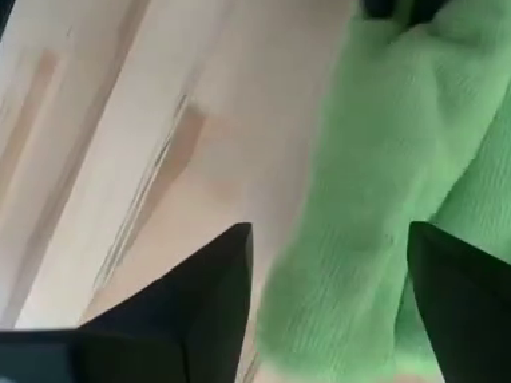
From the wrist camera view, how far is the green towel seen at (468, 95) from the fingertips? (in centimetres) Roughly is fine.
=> 6cm
